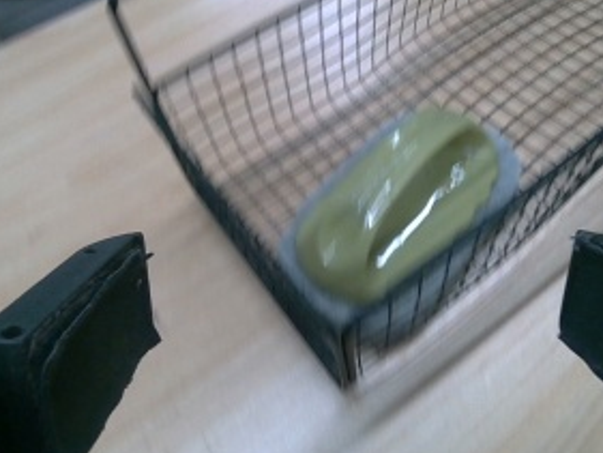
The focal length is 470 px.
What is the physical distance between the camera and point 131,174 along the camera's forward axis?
29.2 cm

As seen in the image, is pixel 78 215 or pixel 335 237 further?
pixel 78 215

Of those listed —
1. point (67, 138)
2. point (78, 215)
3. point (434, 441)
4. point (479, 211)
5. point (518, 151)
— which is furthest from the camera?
point (67, 138)

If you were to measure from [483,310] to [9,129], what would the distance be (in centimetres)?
33.4

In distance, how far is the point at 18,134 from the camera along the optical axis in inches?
12.93

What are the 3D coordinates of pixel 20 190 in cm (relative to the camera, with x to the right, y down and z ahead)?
(-18.1, -2.3, 29.9)

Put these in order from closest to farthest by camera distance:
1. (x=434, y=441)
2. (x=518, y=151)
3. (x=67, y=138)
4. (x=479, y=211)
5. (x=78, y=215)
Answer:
(x=434, y=441), (x=479, y=211), (x=518, y=151), (x=78, y=215), (x=67, y=138)

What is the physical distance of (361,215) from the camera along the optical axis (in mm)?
203

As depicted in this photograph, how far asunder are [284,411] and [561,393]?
118mm

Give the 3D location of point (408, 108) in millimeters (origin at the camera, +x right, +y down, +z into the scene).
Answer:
(66, -72, 285)

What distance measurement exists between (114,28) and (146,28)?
0.097 feet

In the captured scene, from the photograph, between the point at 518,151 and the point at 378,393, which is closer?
the point at 378,393

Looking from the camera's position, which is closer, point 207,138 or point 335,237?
point 335,237

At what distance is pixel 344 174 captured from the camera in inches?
8.87

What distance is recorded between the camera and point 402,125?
232mm

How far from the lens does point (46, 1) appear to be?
1.57 m

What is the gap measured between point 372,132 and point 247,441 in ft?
0.59

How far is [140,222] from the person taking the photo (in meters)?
0.27

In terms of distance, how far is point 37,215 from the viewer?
0.28 metres

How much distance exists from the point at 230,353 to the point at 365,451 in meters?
0.07

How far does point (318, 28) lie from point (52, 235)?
0.23 m

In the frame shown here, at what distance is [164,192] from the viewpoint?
0.28 meters

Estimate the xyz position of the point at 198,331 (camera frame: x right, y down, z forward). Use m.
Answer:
(-0.050, 0.052, 0.229)
